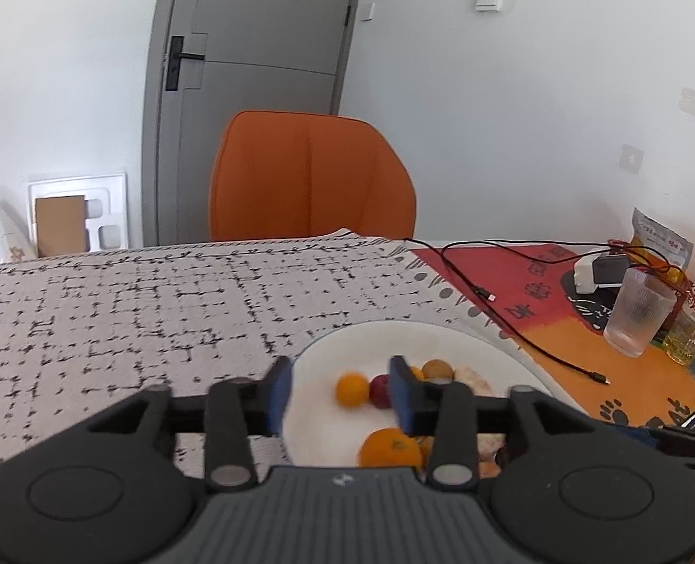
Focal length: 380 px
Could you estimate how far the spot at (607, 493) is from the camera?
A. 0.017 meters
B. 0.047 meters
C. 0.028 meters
B.
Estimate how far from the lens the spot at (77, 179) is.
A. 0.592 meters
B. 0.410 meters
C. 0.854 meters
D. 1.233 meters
D.
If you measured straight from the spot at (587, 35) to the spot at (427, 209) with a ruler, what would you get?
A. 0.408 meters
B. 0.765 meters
B.
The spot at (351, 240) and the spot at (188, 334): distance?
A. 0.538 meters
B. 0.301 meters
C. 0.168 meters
B.
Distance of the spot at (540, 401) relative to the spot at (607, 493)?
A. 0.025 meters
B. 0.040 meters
B.
